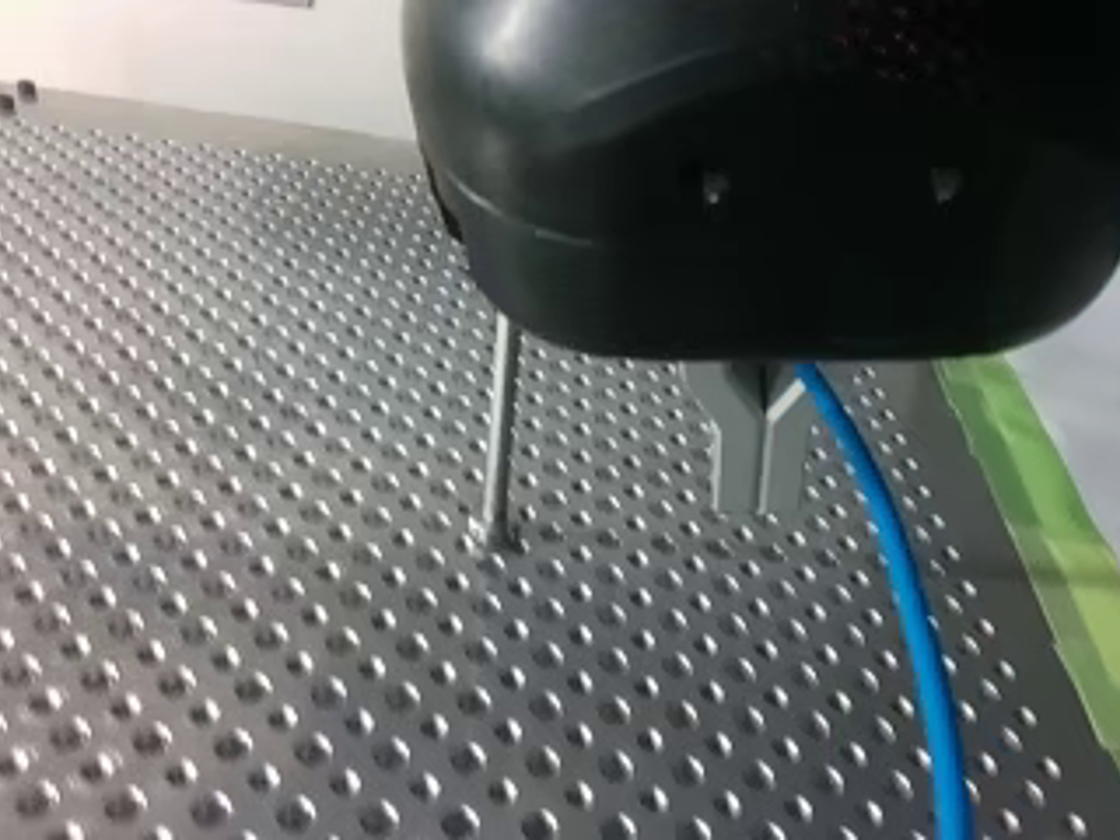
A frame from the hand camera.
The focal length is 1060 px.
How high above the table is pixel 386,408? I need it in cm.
It's 0.0 centimeters up.
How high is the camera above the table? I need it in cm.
It's 23.2 centimeters up.
